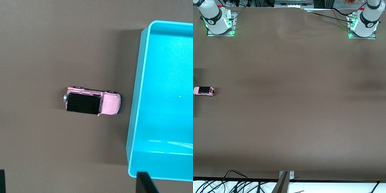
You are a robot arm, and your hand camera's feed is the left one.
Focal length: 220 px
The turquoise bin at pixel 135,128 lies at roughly four hundred forty-six millimetres from the camera.
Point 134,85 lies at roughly five hundred thirty-four millimetres from the camera.
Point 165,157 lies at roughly five hundred fifty millimetres from the camera.
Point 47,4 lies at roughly four hundred eighty-one millimetres from the camera.
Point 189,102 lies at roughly five hundred thirty-nine millimetres from the camera.
